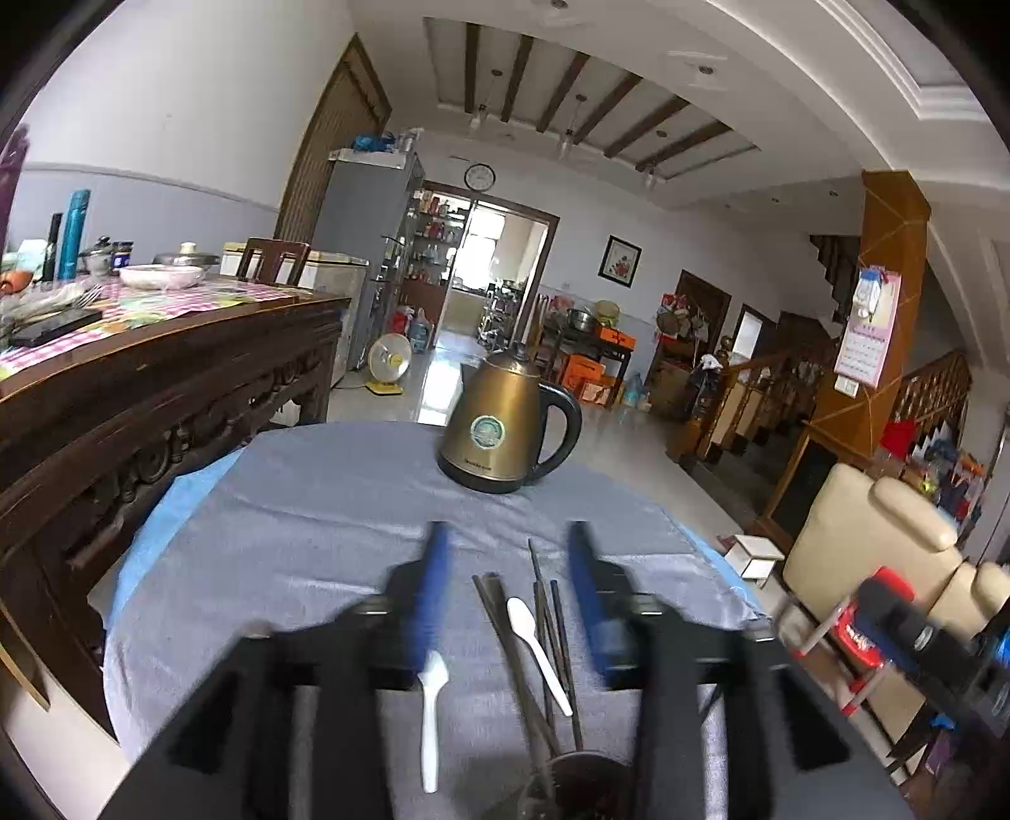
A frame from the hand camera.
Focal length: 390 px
[request] which direction does the brass kettle need to be dragged to reach the cloth at (x=307, y=525), right or left?
[reply] Left.
[request] Is the brass kettle too wide to grasp if the fingers open to 500mm? Answer yes or no.
[reply] No.
